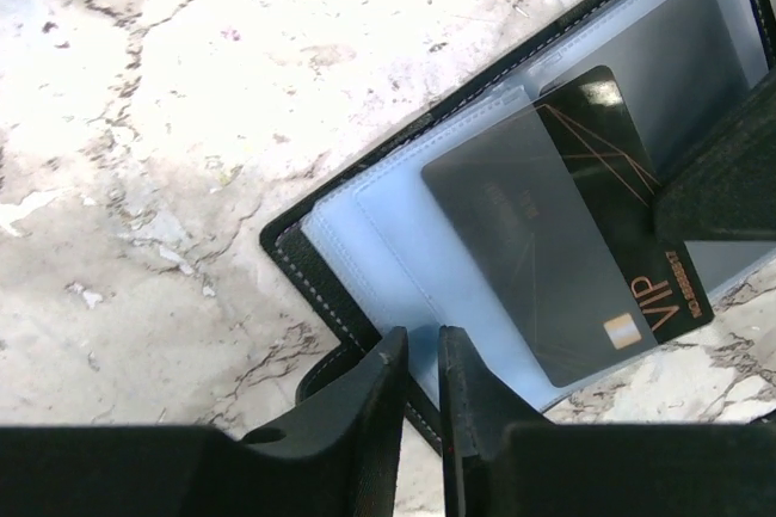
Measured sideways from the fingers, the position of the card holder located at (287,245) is 37 millimeters left.
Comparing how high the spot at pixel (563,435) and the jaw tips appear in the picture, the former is lower.
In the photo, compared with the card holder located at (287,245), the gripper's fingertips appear lower.
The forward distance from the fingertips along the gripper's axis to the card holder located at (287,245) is 16 millimeters.
